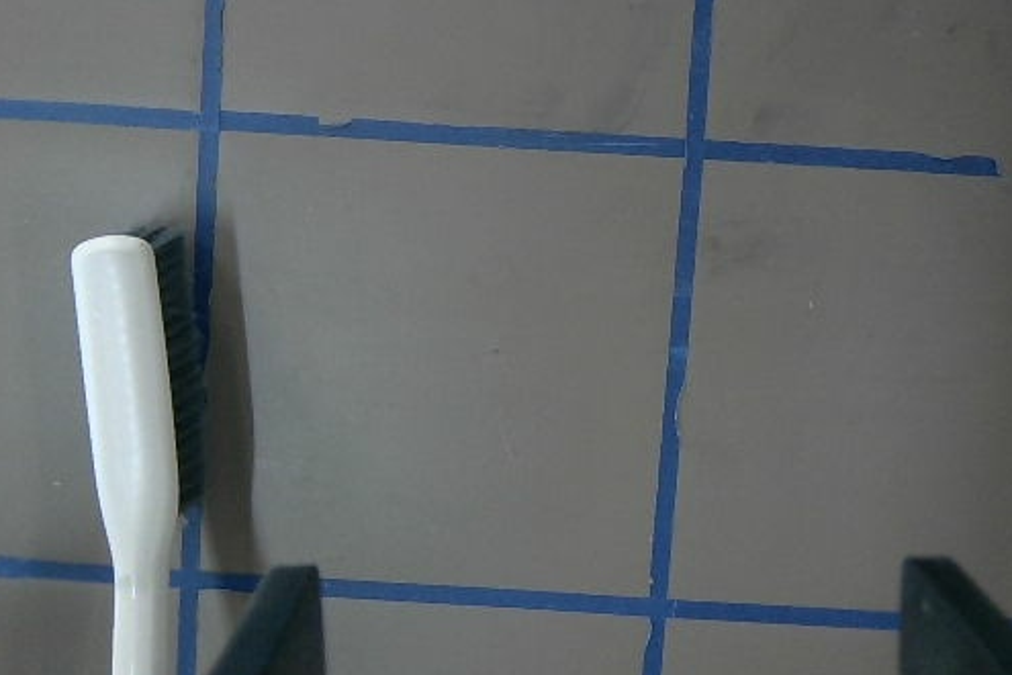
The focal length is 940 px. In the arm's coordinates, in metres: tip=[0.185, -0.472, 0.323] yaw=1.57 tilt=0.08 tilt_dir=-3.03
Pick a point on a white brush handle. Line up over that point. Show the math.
White brush handle: pixel (115, 281)
Going straight down, the gripper lands at: (568, 347)
Error right in the image ≈ -0.206 m
Error up in the image ≈ 0.039 m
Image right, in the arm's axes = (cos(yaw), sin(yaw)) = (cos(1.57), sin(1.57)) = (0.001, 1.000)
Image up, in the arm's axes = (-sin(yaw), cos(yaw)) = (-1.000, 0.001)
Move = error right × image right + error up × image up = -0.206 × (0.001, 1.000) + 0.039 × (-1.000, 0.001) = (-0.039, -0.206) m
Target = tip + move = (0.185, -0.472) + (-0.039, -0.206) = (0.146, -0.678) m
Length of the move = √((-0.039)² + (-0.206)²) = 0.210 m
Lined up before moving (within 0.02 m)? 0.210 ≥ 0.02, so no
